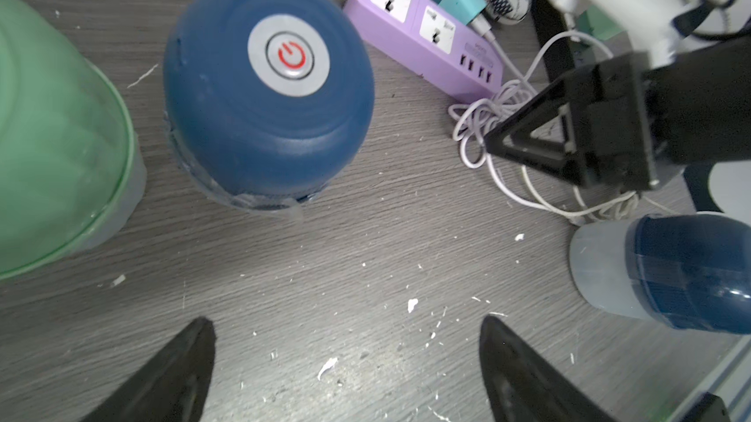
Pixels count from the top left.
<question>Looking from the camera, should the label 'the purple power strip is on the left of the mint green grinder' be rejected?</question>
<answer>Yes.</answer>
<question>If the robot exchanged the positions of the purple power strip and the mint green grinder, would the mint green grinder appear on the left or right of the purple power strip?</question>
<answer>Right.</answer>
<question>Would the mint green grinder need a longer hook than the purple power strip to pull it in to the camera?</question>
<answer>No.</answer>
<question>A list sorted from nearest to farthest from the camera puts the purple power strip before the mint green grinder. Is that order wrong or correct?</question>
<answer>Wrong.</answer>
